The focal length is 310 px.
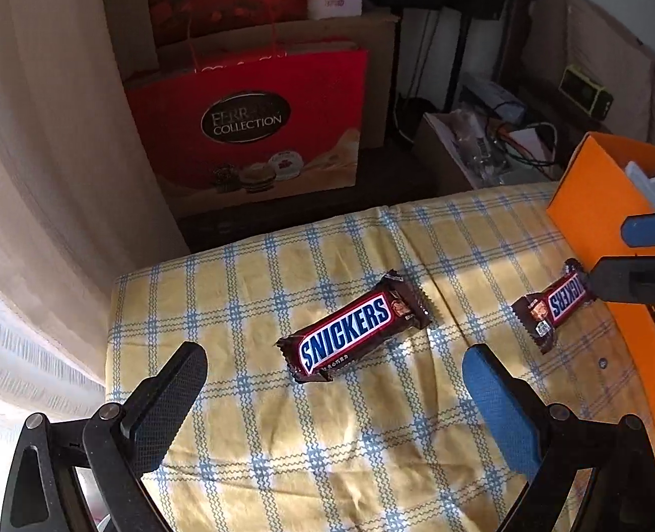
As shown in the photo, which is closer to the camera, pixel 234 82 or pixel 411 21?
pixel 234 82

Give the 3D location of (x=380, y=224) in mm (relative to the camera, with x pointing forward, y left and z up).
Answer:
(220, -38, 29)

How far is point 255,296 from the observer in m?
0.19

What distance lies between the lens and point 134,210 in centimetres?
25.9

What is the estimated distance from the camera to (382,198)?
1.669ft

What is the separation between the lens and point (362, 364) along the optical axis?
0.16 m

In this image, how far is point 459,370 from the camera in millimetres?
160

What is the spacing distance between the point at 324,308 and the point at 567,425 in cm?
14.3

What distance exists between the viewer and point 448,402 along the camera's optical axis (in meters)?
0.15

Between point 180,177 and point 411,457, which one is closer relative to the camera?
point 411,457

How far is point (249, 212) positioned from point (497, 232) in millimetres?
365

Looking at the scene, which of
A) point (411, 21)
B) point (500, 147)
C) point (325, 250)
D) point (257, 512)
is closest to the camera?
point (257, 512)

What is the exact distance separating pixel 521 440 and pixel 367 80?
0.52 meters

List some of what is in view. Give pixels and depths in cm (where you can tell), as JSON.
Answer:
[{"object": "curtain", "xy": [35, 159]}, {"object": "orange cardboard box", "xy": [589, 204], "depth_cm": 18.2}]

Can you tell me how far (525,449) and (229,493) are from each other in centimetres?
13.7

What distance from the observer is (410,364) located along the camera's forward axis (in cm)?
16.3

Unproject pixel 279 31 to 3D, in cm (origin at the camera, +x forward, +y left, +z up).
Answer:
(33.6, 6.9, 32.2)

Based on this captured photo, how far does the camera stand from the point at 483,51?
718 millimetres
